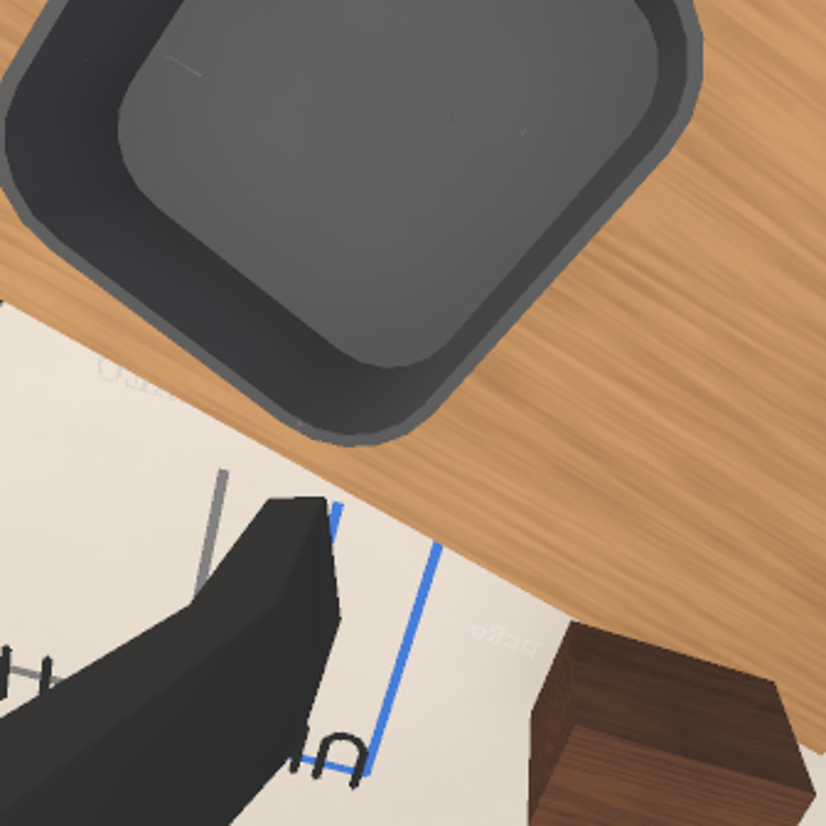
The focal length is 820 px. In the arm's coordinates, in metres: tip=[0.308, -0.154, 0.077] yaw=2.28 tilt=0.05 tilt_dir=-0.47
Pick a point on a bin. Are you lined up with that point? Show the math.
Bin: pixel (342, 148)
Spot straight below the gripper: (569, 327)
Offset right in the image ≈ -0.064 m
Offset up in the image ≈ 0.055 m
Image right, in the arm's axes = (cos(yaw), sin(yaw)) = (cos(2.28), sin(2.28)) = (-0.651, 0.759)
Image up, in the arm's axes = (-sin(yaw), cos(yaw)) = (-0.759, -0.651)
Move = offset right × image right + offset up × image up = -0.064 × (-0.651, 0.759) + 0.055 × (-0.759, -0.651) = (0.000, -0.084) m
Goal = tip + move = (0.308, -0.154) + (0.000, -0.084) = (0.308, -0.238) m
Distance to move = √(0.000² + (-0.084)²) = 0.084 m
Lined up (within 0.02 m)? 0.084 ≥ 0.02, so no
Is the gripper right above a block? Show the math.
Block: pixel (660, 741)
Spot straight below the gripper: (569, 327)
Offset right in the image ≈ 0.026 m
Offset up in the image ≈ -0.116 m
Image right, in the arm's axes = (cos(yaw), sin(yaw)) = (cos(2.28), sin(2.28)) = (-0.651, 0.759)
Image up, in the arm's axes = (-sin(yaw), cos(yaw)) = (-0.759, -0.651)
Move = offset right × image right + offset up × image up = 0.026 × (-0.651, 0.759) + (-0.116) × (-0.759, -0.651) = (0.071, 0.095) m
Goal = tip + move = (0.308, -0.154) + (0.071, 0.095) = (0.379, -0.059) m
Distance to move = √(0.071² + 0.095²) = 0.119 m
Lined up (within 0.02 m)? 0.119 ≥ 0.02, so no
